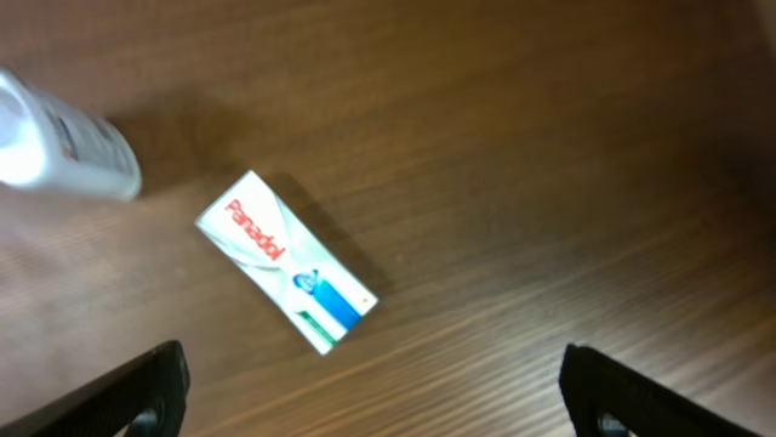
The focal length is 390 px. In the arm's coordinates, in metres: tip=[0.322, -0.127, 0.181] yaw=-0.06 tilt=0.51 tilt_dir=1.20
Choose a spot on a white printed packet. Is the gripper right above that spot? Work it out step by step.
White printed packet: pixel (249, 222)
Where the gripper would land: (342, 283)
Offset right in the image ~ -0.059 m
Offset up in the image ~ 0.039 m
Image right, in the arm's axes = (cos(yaw), sin(yaw)) = (cos(-0.06), sin(-0.06)) = (0.998, -0.060)
Image up, in the arm's axes = (-sin(yaw), cos(yaw)) = (0.060, 0.998)
Move = offset right * image right + offset up * image up = -0.059 * (0.998, -0.060) + 0.039 * (0.060, 0.998) = (-0.057, 0.042) m
New position = tip + move = (0.322, -0.127) + (-0.057, 0.042) = (0.265, -0.085) m
Length of the move = sqrt((-0.057)**2 + 0.042**2) = 0.071 m
Lined up (within 0.02 m)? 0.071 >= 0.02, so no
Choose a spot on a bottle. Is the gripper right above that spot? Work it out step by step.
Bottle: pixel (66, 152)
Where the gripper would land: (342, 283)
Offset right in the image ~ -0.139 m
Offset up in the image ~ 0.071 m
Image right, in the arm's axes = (cos(yaw), sin(yaw)) = (cos(-0.06), sin(-0.06)) = (0.998, -0.060)
Image up, in the arm's axes = (-sin(yaw), cos(yaw)) = (0.060, 0.998)
Move = offset right * image right + offset up * image up = -0.139 * (0.998, -0.060) + 0.071 * (0.060, 0.998) = (-0.134, 0.079) m
New position = tip + move = (0.322, -0.127) + (-0.134, 0.079) = (0.188, -0.048) m
Length of the move = sqrt((-0.134)**2 + 0.079**2) = 0.156 m
Lined up (within 0.02 m)? 0.156 >= 0.02, so no
